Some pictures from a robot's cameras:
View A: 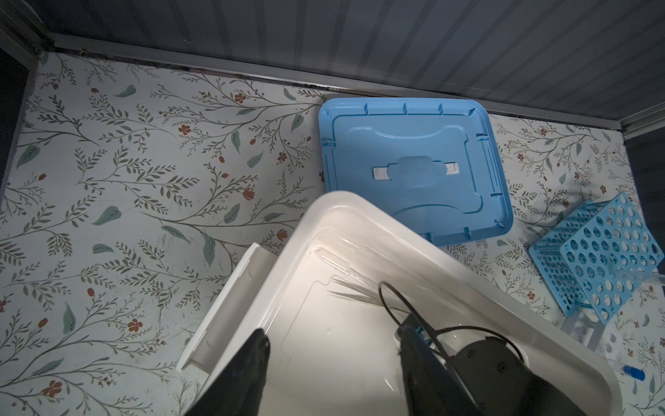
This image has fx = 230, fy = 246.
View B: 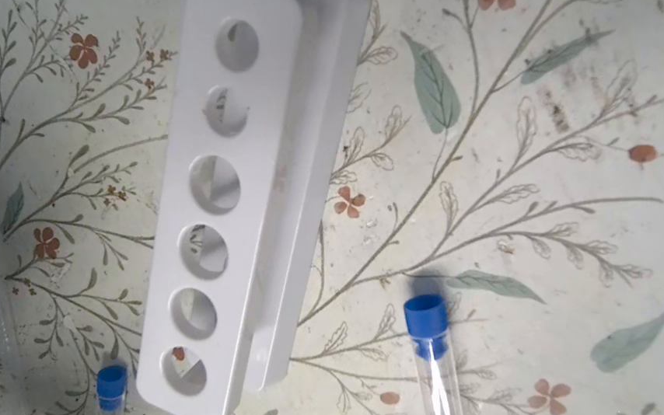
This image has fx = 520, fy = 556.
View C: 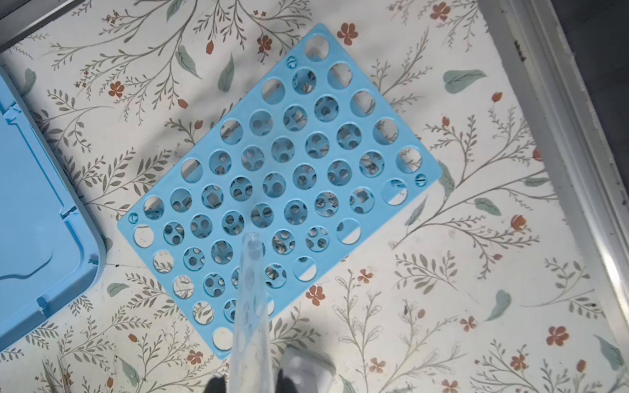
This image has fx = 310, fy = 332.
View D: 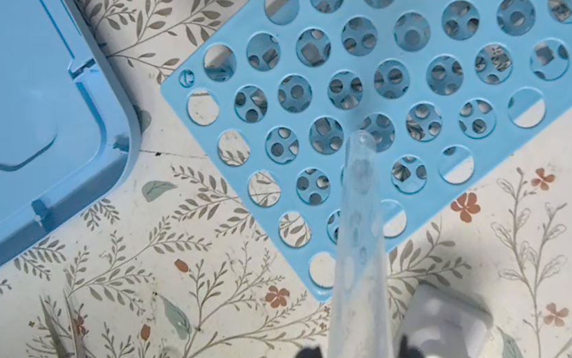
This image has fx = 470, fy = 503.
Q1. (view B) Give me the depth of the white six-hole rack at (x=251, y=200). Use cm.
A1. Approx. 15.9 cm

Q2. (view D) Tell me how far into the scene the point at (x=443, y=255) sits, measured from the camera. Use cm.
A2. Approx. 27.3 cm

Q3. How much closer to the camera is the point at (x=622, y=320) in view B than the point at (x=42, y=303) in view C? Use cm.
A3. 7.0 cm

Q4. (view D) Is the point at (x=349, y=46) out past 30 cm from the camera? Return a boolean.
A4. False

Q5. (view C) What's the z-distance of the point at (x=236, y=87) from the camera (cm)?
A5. Approx. 27.7 cm

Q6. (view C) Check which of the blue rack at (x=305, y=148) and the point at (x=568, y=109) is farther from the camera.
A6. The point at (x=568, y=109)

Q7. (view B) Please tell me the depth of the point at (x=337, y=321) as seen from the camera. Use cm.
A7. Approx. 21.7 cm

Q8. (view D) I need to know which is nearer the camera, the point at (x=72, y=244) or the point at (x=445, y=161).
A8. The point at (x=445, y=161)

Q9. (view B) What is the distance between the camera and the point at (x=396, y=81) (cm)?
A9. Approx. 18.7 cm

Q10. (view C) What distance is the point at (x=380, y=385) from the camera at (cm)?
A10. Approx. 28.7 cm

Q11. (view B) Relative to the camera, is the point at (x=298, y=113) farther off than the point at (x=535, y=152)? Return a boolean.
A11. False

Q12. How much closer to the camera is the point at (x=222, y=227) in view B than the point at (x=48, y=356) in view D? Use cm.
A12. 19.6 cm

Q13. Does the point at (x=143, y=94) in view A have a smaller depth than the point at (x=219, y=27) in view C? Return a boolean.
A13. False

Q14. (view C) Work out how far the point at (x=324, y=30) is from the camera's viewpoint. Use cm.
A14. Approx. 22.6 cm

